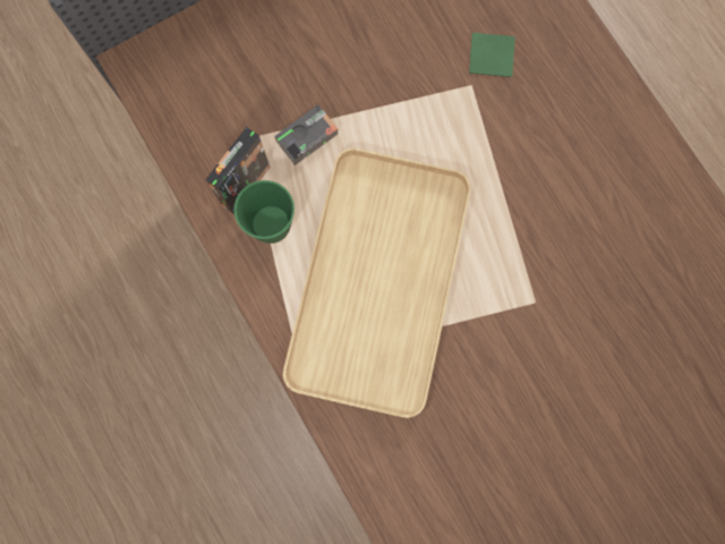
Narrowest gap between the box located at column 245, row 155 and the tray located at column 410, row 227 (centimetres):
9.5 centimetres
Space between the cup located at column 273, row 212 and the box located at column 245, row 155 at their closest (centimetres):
1.1 centimetres
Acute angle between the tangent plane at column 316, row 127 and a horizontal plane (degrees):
0°
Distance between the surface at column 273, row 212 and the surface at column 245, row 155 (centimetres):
13.7 centimetres
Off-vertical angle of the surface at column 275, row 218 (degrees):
90°
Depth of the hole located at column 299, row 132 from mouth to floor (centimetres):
0.7 centimetres
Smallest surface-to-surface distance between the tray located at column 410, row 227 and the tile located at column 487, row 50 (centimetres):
16.5 centimetres
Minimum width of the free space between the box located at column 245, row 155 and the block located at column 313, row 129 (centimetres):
3.0 centimetres
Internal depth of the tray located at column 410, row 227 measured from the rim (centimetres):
2.3 centimetres
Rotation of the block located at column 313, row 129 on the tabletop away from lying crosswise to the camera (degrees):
38°
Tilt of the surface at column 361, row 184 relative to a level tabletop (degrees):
0°
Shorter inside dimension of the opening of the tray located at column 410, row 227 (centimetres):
19.7 centimetres
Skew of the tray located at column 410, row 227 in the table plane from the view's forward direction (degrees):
13°
